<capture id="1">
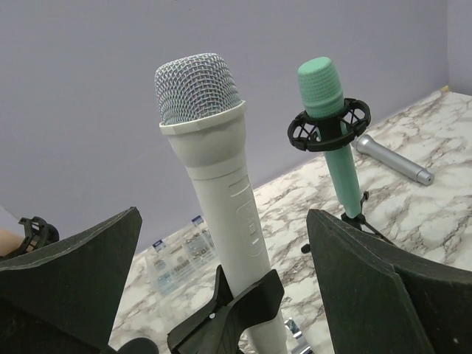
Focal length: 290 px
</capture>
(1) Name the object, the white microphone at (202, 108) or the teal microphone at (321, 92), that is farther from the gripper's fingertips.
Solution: the teal microphone
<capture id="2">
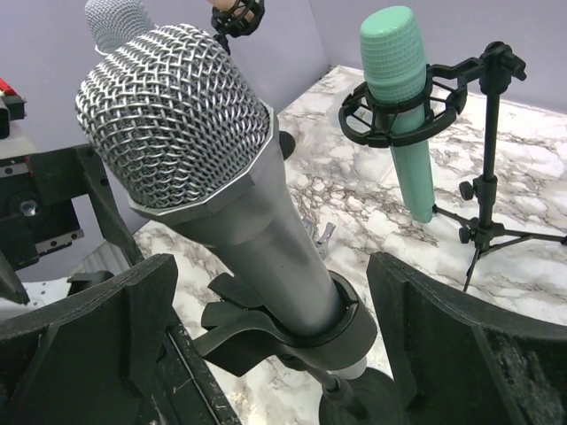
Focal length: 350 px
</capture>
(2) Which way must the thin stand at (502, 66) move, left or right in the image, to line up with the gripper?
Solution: left
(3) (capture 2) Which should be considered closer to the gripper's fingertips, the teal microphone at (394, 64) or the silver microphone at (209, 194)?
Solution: the silver microphone
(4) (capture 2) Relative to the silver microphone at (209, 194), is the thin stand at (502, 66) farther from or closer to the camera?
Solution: farther
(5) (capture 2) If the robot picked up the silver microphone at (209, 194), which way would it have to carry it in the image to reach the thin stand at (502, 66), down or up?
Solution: up
